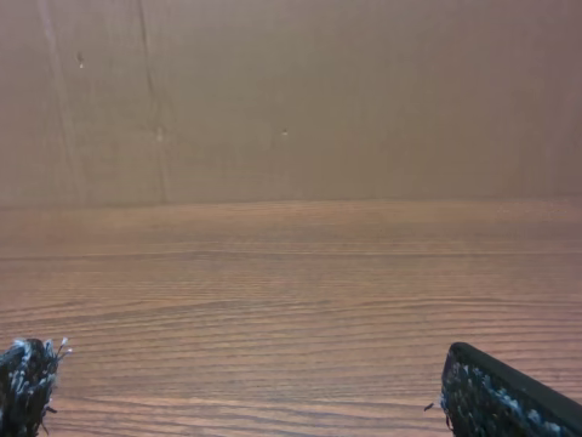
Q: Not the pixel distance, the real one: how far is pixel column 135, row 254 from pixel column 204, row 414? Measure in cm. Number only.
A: 26.6
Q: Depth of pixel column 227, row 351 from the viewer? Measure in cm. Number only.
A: 34.5
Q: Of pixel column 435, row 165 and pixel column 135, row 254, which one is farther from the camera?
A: pixel column 435, row 165
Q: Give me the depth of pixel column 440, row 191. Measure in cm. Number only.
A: 64.8
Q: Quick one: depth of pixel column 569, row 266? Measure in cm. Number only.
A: 47.3
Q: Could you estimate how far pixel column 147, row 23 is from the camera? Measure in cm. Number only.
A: 52.4
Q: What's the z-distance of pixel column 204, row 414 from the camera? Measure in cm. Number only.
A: 28.6
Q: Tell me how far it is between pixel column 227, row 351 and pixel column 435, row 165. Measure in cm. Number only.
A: 44.6
